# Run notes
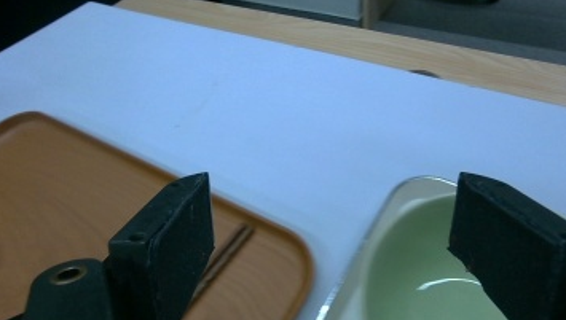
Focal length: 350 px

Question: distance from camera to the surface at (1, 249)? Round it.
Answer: 0.28 m.

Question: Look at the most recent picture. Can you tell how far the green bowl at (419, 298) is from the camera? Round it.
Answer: 0.19 m.

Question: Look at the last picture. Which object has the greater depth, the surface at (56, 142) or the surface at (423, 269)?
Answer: The surface at (56, 142).

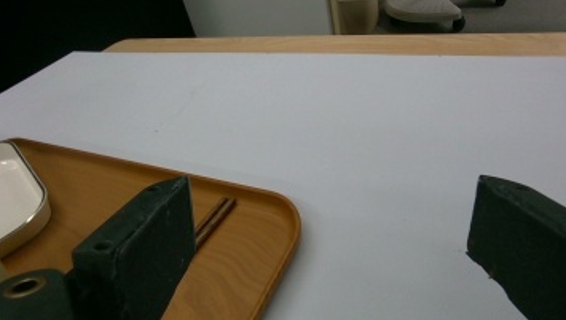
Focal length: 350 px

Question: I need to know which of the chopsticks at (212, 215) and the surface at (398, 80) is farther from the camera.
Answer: The surface at (398, 80).

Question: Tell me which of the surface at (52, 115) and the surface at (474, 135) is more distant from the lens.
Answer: The surface at (52, 115).

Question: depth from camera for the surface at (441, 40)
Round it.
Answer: 0.40 m.

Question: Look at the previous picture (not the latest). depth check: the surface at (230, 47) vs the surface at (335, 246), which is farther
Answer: The surface at (230, 47).

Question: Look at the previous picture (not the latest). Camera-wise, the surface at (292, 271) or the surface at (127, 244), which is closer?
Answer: The surface at (127, 244).

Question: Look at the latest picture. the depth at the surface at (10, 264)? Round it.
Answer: 0.25 m.

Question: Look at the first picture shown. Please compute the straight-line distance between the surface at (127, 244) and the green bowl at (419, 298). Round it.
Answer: 0.18 m.

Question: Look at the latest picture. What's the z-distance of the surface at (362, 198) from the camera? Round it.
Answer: 0.22 m.

